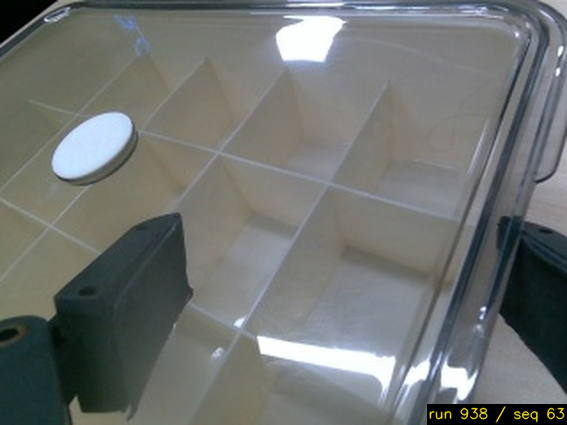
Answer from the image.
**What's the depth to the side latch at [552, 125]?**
Approximately 10.3 cm.

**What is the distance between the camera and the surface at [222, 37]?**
Approximately 21.2 cm.

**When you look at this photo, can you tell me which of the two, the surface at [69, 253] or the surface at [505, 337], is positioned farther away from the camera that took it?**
The surface at [69, 253].

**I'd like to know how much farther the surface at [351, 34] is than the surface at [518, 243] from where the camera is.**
Approximately 9.3 cm.

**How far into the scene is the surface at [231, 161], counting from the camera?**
Approximately 17.4 cm.

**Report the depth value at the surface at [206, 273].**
Approximately 19.0 cm.

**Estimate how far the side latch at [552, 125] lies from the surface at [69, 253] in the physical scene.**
Approximately 20.0 cm.

